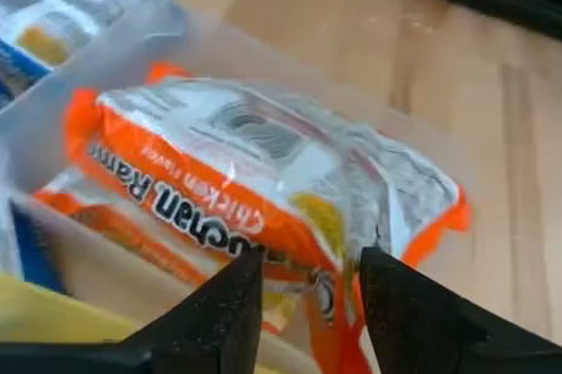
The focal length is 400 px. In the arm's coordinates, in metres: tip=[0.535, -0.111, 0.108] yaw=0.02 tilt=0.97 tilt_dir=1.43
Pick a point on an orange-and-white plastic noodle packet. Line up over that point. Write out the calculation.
Orange-and-white plastic noodle packet: pixel (259, 207)
Spot straight below the gripper: (310, 262)
Error right in the picture ≈ -0.015 m
Error up in the picture ≈ 0.013 m
Picture right, in the arm's axes = (cos(yaw), sin(yaw)) = (cos(0.02), sin(0.02)) = (1.000, 0.020)
Picture up, in the arm's axes = (-sin(yaw), cos(yaw)) = (-0.020, 1.000)
Move = error right * picture right + error up * picture up = -0.015 * (1.000, 0.020) + 0.013 * (-0.020, 1.000) = (-0.015, 0.013) m
Goal = tip + move = (0.535, -0.111) + (-0.015, 0.013) = (0.520, -0.098) m
Distance to move = sqrt((-0.015)^2 + 0.013^2) = 0.01985 m
Lined up before the move (within 0.02 m)? 0.01985 < 0.02, so yes
